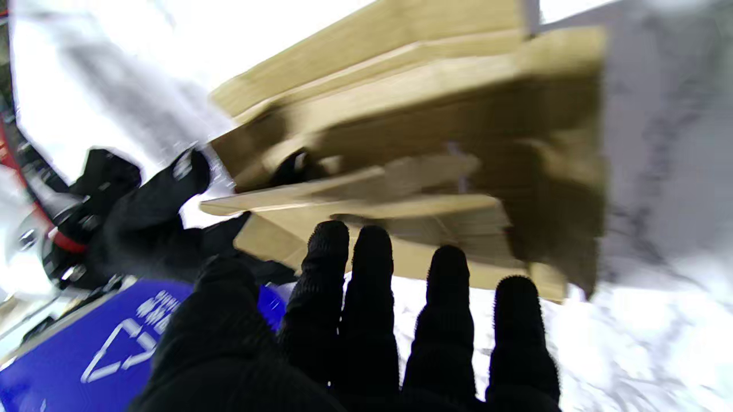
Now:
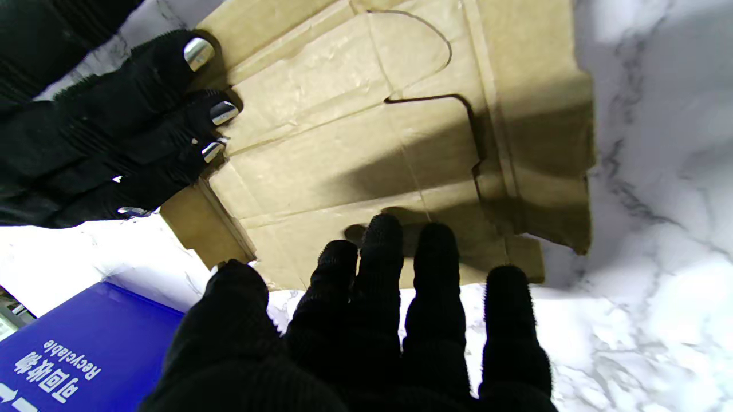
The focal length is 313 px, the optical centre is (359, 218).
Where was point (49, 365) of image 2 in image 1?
[162, 310]
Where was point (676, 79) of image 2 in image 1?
[701, 166]
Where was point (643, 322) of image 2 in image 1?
[661, 359]
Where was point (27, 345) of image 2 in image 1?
[145, 293]
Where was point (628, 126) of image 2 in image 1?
[653, 198]
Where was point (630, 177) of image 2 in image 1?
[653, 239]
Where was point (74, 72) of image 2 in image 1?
hidden
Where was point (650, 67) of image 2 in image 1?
[676, 154]
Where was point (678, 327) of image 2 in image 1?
[695, 369]
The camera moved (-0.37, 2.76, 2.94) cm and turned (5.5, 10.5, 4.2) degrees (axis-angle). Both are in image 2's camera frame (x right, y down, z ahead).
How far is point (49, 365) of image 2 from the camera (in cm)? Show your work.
In image 1: (162, 310)
Lens distortion: too large to triangulate
Estimated depth ≈ 28.0 cm
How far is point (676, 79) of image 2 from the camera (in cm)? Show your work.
In image 1: (701, 166)
Lens distortion: too large to triangulate
Estimated depth ≈ 9.1 cm
